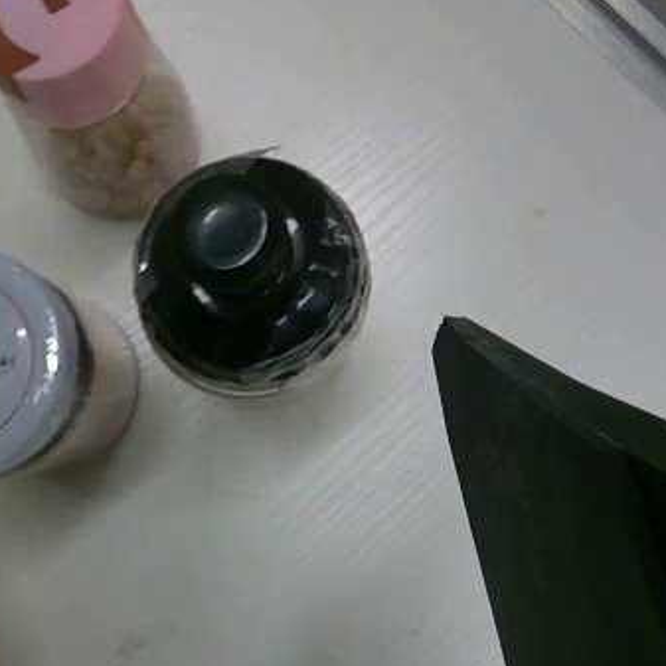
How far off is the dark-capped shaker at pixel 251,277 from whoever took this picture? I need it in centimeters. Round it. 18 centimeters
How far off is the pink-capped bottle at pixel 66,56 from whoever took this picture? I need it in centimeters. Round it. 21 centimeters
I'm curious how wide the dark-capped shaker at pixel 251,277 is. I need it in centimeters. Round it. 6 centimeters
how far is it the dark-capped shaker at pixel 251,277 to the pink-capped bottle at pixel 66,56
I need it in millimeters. 82 millimeters
